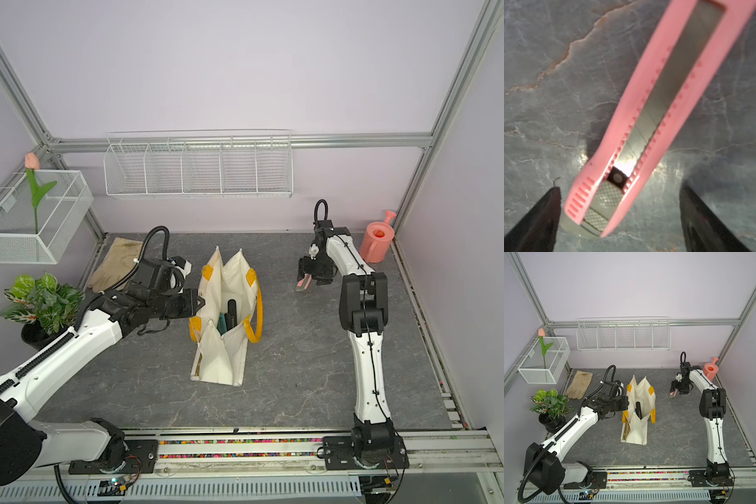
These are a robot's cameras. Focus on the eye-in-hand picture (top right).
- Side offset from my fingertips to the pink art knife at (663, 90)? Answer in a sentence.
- The left/right gap between the gripper fingers and the pink art knife at (663, 90) measures 0.7in to the right.
